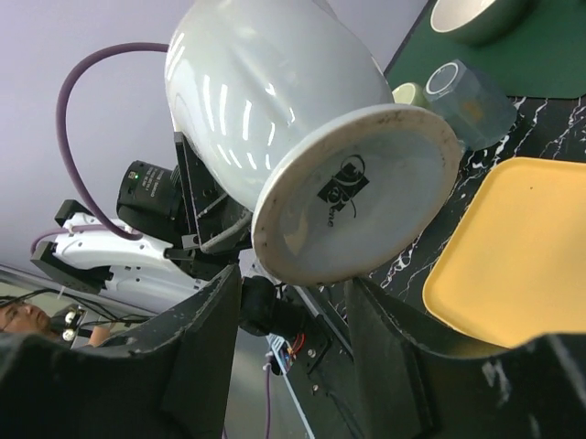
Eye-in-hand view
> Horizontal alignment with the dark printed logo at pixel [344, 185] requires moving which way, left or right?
right
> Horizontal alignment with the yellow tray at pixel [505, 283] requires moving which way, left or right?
right
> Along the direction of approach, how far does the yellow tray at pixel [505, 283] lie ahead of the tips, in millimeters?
119 millimeters
